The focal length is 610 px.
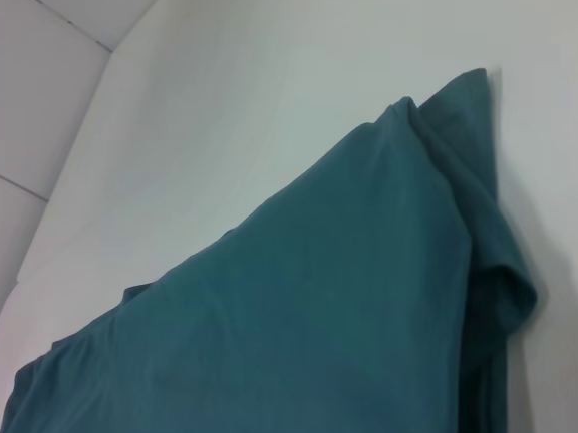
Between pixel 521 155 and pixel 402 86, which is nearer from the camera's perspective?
pixel 521 155

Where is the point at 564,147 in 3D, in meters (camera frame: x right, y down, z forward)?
(0.122, -0.031, 0.271)

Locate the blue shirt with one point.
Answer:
[304, 322]

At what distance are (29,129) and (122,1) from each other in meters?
0.324

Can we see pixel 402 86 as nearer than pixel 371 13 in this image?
Yes

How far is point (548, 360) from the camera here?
0.750 ft

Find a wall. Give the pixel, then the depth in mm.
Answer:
(33, 91), 1198 mm

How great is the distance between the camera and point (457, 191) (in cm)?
29.3

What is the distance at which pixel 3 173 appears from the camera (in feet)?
3.622

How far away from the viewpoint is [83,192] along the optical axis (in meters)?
0.938

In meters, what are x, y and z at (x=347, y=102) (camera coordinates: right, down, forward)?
(0.043, -0.083, 0.444)

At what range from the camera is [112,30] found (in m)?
1.306

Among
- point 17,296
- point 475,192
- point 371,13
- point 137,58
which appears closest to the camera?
point 475,192

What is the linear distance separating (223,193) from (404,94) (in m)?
0.205

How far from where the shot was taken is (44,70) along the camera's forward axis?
1228 mm

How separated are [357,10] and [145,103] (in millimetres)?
493

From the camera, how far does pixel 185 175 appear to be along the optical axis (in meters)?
0.632

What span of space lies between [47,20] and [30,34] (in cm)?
5.6

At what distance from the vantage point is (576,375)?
0.218 m
